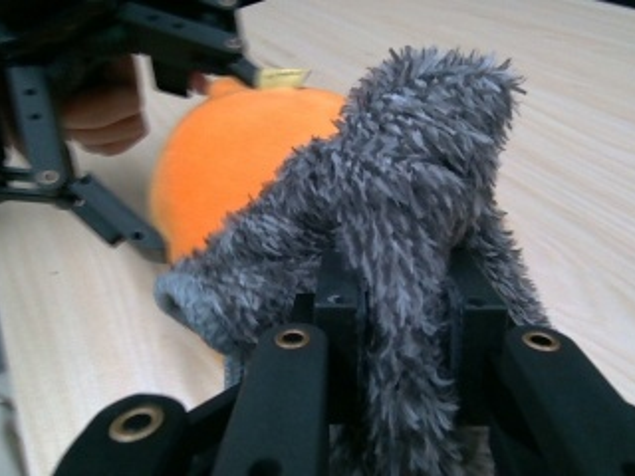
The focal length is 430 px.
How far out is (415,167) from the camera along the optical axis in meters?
0.08

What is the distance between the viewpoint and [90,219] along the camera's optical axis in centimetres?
16.0

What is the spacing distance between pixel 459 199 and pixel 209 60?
147 mm

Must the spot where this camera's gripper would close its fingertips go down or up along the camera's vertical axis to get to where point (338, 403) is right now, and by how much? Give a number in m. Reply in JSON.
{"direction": "down", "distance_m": 0.023}

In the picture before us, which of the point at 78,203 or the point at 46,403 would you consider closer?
the point at 78,203

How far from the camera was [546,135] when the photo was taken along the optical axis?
0.29 metres

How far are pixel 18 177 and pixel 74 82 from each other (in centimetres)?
5.4

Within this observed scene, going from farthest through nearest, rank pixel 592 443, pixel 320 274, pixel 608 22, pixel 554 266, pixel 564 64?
pixel 608 22
pixel 564 64
pixel 554 266
pixel 320 274
pixel 592 443

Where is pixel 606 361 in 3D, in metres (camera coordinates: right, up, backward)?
(0.126, -0.054, -0.178)

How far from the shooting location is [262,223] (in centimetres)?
9.5

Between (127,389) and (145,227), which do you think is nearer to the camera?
(145,227)

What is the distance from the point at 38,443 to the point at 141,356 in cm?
5.1

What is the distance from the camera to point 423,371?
0.238 ft

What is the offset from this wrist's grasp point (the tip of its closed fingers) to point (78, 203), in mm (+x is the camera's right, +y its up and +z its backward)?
(-103, 19, -51)

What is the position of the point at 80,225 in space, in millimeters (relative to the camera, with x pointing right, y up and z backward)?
(-153, 8, -290)

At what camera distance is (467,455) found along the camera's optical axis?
0.07 metres

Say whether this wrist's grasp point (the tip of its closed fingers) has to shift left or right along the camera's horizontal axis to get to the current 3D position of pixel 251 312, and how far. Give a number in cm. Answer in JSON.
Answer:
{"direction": "left", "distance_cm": 3.1}

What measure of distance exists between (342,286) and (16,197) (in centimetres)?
14.2

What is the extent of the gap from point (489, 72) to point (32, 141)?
15.1 cm

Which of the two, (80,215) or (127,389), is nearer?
(80,215)

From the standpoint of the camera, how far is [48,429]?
195 millimetres

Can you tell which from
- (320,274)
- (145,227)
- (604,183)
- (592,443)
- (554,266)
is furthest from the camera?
(604,183)

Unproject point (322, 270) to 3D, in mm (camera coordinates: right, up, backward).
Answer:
(1, -6, -82)

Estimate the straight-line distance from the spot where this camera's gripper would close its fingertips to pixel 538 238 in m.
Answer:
0.16

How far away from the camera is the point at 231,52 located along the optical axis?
0.18 metres

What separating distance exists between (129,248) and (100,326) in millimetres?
55

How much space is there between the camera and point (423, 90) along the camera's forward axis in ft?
0.28
